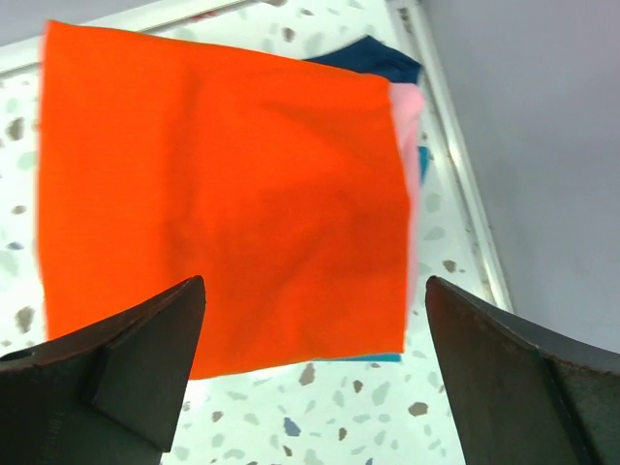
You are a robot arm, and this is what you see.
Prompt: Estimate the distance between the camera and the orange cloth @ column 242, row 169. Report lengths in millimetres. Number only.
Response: 243

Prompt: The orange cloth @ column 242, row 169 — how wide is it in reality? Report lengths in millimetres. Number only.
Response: 223

